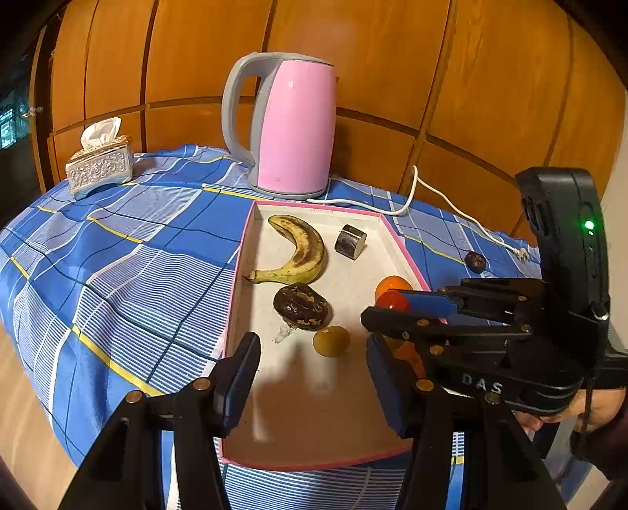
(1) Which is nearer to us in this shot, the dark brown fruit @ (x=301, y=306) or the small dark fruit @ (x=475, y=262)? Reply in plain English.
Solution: Between the small dark fruit @ (x=475, y=262) and the dark brown fruit @ (x=301, y=306), the nearer to the camera turns out to be the dark brown fruit.
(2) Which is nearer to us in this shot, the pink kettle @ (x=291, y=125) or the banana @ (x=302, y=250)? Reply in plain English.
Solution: Between the banana @ (x=302, y=250) and the pink kettle @ (x=291, y=125), the nearer to the camera turns out to be the banana.
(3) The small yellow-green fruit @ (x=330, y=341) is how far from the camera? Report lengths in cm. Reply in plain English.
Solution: The small yellow-green fruit @ (x=330, y=341) lies at roughly 17.8cm from the camera.
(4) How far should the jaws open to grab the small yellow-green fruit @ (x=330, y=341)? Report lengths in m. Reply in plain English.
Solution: The small yellow-green fruit @ (x=330, y=341) has a width of 0.030m.
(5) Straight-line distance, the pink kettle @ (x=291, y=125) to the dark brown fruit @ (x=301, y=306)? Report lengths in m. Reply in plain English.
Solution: Taking depth into account, the pink kettle @ (x=291, y=125) and the dark brown fruit @ (x=301, y=306) are 0.272m apart.
